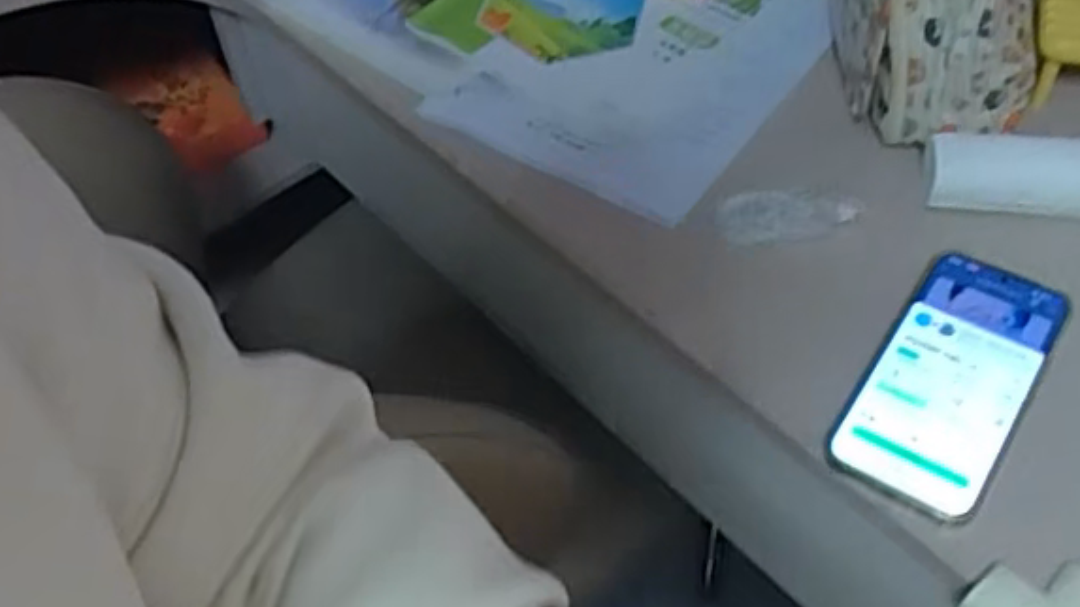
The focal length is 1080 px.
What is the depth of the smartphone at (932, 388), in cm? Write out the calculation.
Edge pixels: (1002, 268), (887, 497)
Real span across the line of sight ≈ 13.5 cm
Span in the image = √((1002 − 887)² + (497 − 268)²) = 256 px
Depth = focal length × real span / span in the image = 1080 × 13.5 / 256 = 57.0 cm
